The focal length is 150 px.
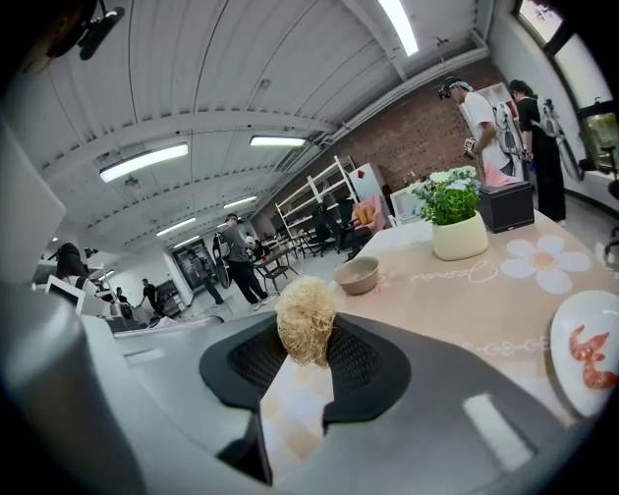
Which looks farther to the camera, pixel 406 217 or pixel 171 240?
pixel 171 240

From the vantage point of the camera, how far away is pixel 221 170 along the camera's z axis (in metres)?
2.96

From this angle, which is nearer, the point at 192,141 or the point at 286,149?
the point at 192,141

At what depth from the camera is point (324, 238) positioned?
147.75 inches

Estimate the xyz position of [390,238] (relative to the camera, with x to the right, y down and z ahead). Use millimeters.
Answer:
(328, -36, 554)

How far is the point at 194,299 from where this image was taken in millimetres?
5236

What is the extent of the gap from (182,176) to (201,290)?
505.2cm

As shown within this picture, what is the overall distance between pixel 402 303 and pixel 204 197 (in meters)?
5.02

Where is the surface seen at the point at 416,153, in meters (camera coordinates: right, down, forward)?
(2.200, -1.909, 2.324)

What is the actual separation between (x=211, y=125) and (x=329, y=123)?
2.74 meters

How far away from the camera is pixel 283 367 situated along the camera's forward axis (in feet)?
0.71

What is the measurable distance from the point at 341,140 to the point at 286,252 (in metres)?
3.15

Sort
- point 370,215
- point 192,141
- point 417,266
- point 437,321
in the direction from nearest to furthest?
point 437,321 → point 417,266 → point 192,141 → point 370,215

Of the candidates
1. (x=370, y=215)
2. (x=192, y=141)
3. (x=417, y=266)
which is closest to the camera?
(x=417, y=266)

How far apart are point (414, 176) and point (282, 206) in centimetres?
431.0

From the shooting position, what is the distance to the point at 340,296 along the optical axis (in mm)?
359

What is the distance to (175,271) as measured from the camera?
4730 millimetres

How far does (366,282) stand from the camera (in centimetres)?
29.5

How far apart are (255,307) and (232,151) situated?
10.167 feet

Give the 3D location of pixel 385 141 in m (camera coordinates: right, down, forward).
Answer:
(1.689, -2.318, 2.615)

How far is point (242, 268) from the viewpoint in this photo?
6.959 feet

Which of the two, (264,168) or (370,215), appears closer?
(370,215)

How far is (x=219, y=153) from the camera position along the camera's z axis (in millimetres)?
2342
